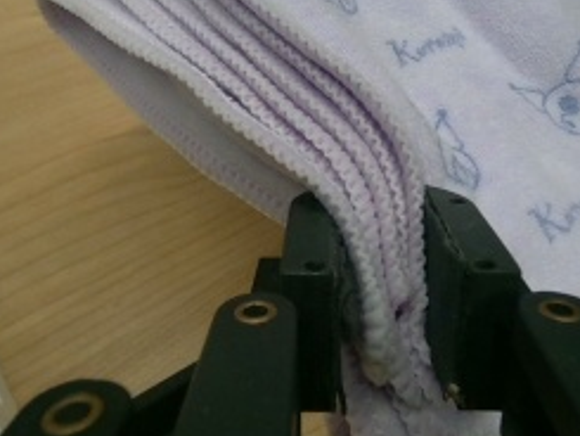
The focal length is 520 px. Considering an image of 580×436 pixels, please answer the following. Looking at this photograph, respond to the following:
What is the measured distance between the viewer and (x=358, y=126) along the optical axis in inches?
3.89

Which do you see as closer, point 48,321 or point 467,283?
point 467,283

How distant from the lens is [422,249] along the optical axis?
94 millimetres

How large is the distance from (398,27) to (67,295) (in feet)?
0.463

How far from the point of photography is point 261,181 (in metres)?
0.105

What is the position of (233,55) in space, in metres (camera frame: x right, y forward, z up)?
(-0.011, 0.104, 0.033)

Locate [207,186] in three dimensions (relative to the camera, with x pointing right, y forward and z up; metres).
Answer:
(-0.033, 0.212, 0.013)

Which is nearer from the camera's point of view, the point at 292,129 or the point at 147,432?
the point at 147,432

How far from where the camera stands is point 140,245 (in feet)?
0.640

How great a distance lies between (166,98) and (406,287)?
2.55 inches

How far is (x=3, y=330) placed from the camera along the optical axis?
0.177 m

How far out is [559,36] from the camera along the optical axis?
156 millimetres

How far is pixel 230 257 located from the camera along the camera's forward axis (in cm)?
19.4

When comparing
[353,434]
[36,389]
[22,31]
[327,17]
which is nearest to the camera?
[353,434]

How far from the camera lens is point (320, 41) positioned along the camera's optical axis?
0.103 m

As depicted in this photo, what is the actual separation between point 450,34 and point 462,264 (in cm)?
10.3

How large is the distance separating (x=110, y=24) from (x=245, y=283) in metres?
0.103

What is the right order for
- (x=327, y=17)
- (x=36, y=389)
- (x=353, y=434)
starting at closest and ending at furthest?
(x=353, y=434), (x=327, y=17), (x=36, y=389)

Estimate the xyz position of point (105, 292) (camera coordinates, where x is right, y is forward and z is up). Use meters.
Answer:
(-0.064, 0.185, -0.026)

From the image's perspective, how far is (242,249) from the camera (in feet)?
0.642

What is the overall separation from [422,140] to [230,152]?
0.132 feet

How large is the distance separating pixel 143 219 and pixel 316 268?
0.137 metres

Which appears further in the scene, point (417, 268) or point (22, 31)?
point (22, 31)
